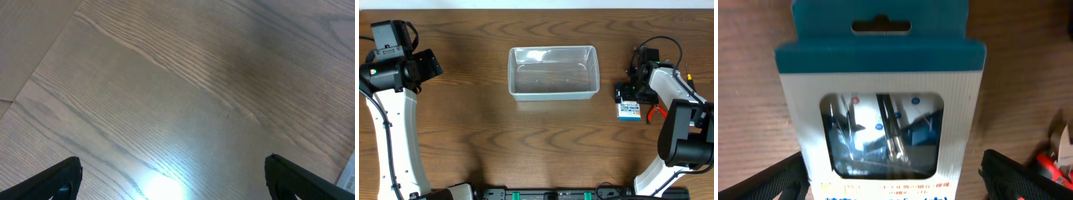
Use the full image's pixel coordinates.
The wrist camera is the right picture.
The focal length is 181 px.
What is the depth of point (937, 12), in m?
0.076
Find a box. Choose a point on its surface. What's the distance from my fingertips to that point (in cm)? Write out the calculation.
Where the fingertips would meet: at (893, 165), depth ≈ 9.5 cm
Box: at (879, 72), depth ≈ 6.5 cm
Forward = object depth - fingertip depth = 6.5 - 9.5 = -3.0 cm
Right of the fingertips ≈ -0.5 cm
Down from the fingertips ≈ -4.4 cm
Distance = sqrt(forward^2 + right^2 + down^2) = sqrt((-3.0)^2 + (-0.5)^2 + (-4.4)^2) = 5.3 cm
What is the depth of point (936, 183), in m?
0.088
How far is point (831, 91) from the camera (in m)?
0.068
